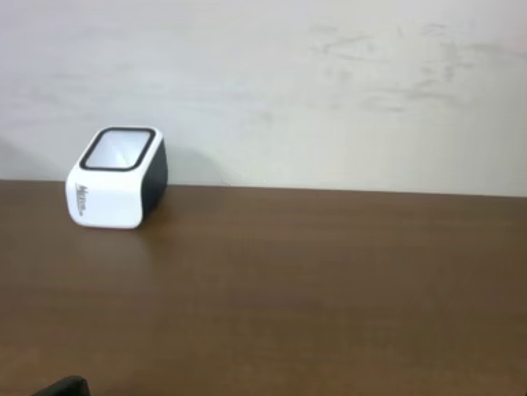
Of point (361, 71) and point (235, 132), point (235, 132) is lower.
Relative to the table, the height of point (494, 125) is 10.0 cm.
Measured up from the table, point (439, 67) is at 16.9 cm.
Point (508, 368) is 0.0 cm above the table.
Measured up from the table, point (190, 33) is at 20.2 cm.
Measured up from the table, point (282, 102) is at 12.2 cm.
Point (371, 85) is 14.6 cm above the table.
